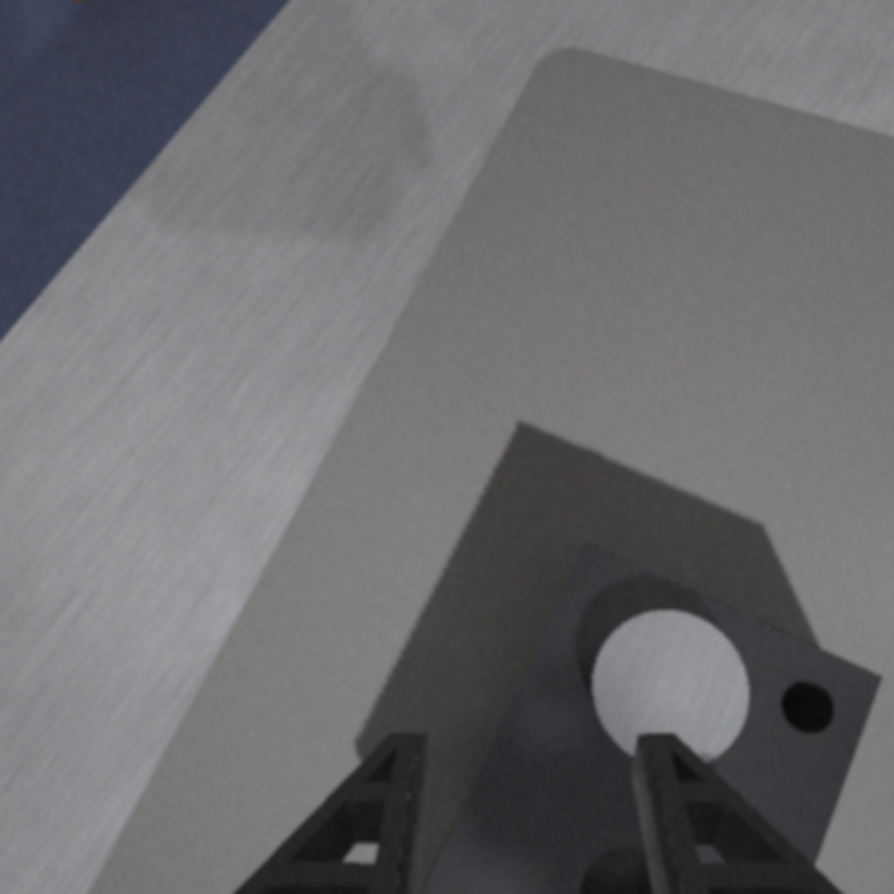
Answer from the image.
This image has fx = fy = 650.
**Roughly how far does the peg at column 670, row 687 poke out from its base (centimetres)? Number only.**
0.7

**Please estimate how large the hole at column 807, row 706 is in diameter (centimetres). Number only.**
1.4

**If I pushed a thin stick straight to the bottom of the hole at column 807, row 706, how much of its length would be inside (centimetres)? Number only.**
2.8

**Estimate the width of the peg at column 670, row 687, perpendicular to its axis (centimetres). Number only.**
4.2

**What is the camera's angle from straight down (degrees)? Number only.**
22

